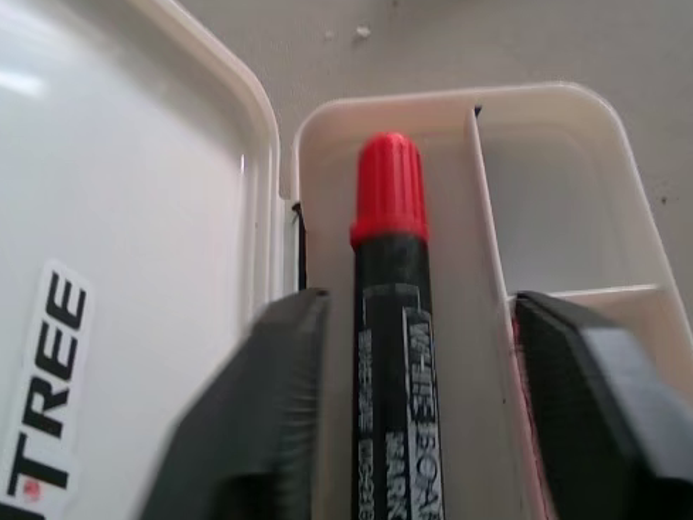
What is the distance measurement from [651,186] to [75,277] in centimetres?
13.7

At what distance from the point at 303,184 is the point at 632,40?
0.116 meters

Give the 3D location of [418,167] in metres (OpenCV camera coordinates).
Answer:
(0.018, -0.023, 0.141)

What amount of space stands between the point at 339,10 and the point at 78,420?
6.13 inches

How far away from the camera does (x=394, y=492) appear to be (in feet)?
0.357

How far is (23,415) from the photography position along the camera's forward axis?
87 mm

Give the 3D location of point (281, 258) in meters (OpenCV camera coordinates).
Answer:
(-0.016, 0.000, 0.143)

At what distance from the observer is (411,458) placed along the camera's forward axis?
0.111 m

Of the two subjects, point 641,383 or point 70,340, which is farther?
point 70,340

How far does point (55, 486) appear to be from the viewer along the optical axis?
8.7 cm

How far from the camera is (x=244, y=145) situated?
0.156m

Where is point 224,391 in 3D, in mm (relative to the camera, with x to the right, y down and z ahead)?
(-15, 17, 72)

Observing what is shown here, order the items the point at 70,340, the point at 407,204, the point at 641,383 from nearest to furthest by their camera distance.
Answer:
the point at 641,383, the point at 70,340, the point at 407,204

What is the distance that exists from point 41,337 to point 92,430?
1.7cm

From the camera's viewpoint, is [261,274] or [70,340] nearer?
[70,340]

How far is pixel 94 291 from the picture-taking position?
0.332ft

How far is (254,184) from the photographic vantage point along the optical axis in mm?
151

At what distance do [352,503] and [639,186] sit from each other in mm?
106

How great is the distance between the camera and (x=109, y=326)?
0.335 ft

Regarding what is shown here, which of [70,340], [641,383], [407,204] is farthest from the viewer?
[407,204]

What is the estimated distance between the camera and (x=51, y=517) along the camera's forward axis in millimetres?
84

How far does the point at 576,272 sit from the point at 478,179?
35 millimetres

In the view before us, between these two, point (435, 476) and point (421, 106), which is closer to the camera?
point (435, 476)
